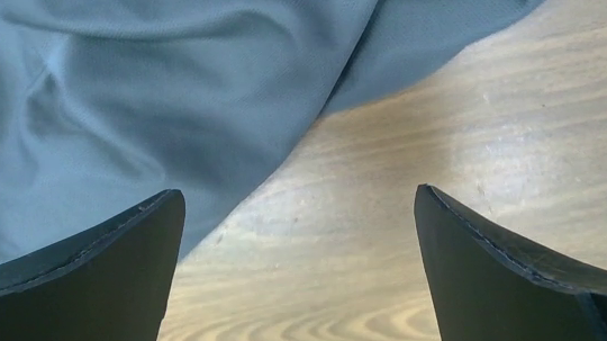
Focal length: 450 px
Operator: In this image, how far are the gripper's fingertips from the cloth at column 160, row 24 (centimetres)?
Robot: 11.2 cm
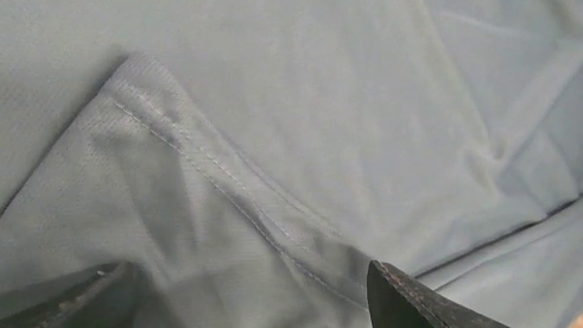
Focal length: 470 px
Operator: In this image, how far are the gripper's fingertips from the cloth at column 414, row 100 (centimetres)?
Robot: 13.7 cm
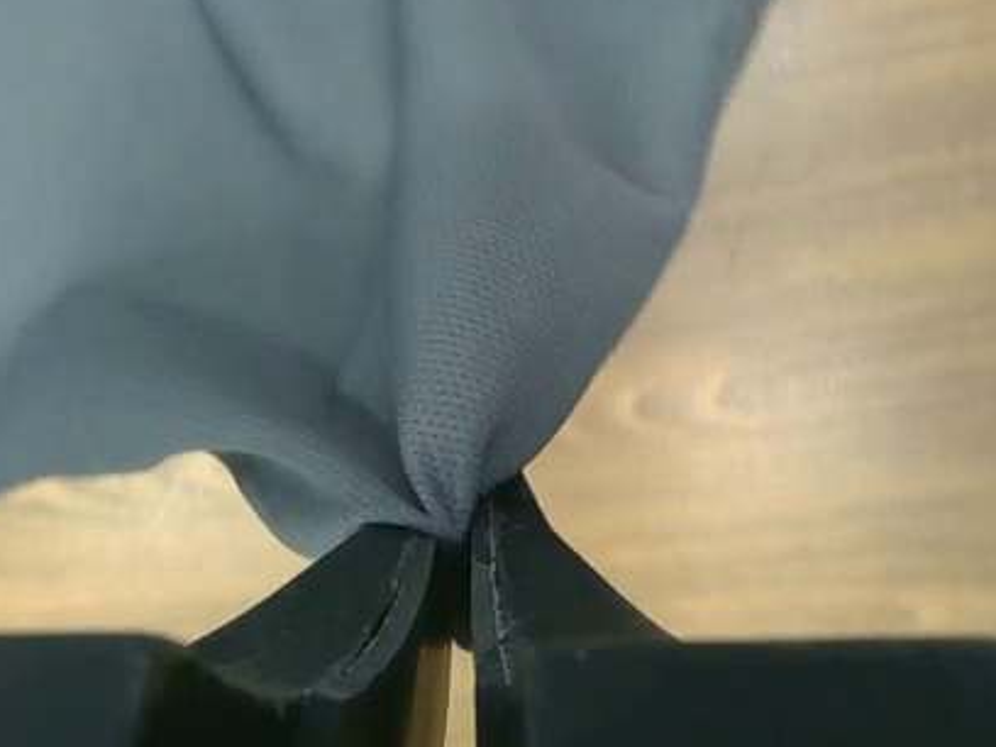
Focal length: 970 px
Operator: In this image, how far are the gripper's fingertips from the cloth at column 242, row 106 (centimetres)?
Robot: 15.7 cm
